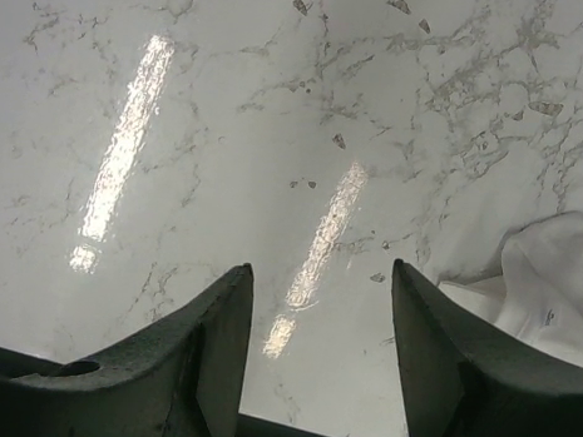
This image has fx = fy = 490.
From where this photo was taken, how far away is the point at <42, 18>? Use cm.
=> Approx. 28.2 centimetres.
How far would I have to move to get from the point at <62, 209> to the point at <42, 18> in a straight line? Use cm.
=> Approx. 11.2 centimetres.
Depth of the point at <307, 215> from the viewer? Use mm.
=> Approx. 334 millimetres.
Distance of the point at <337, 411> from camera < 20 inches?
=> Yes.
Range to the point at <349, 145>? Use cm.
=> Approx. 32.3 centimetres.
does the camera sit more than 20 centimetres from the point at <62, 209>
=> Yes.
